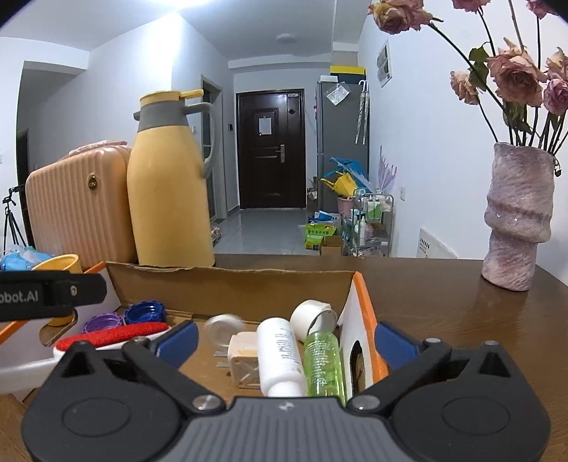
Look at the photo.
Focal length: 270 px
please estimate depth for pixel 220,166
4.0 m
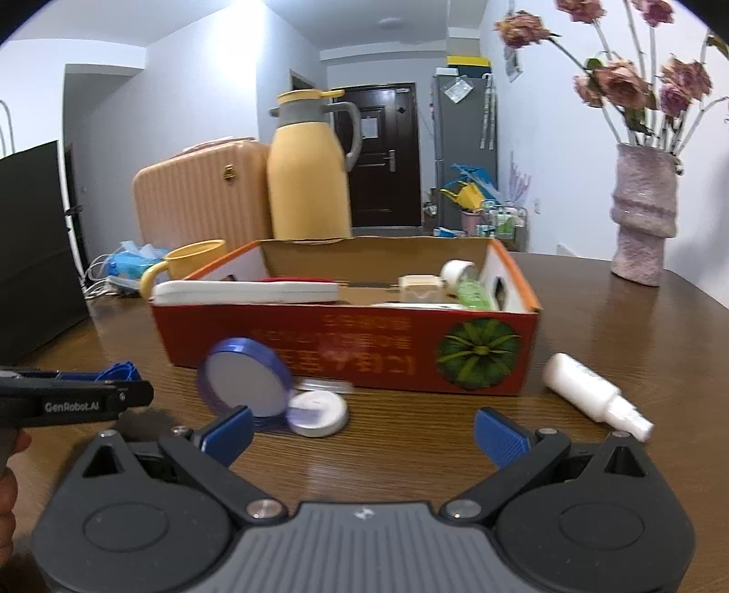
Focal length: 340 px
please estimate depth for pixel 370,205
4.6 m
